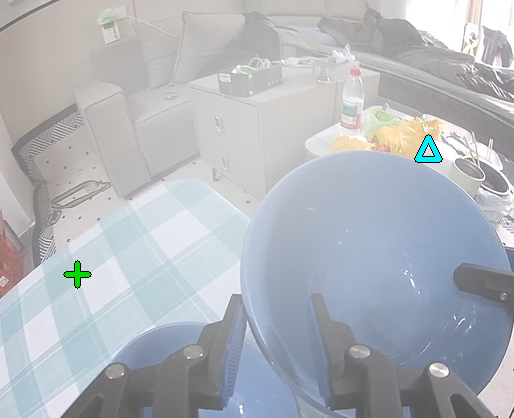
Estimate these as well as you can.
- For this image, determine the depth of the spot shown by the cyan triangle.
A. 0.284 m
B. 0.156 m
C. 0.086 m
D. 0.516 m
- D
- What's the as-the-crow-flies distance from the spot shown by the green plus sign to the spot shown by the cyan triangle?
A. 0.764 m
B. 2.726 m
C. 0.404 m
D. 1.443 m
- A
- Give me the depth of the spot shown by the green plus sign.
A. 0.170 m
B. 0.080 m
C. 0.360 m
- C
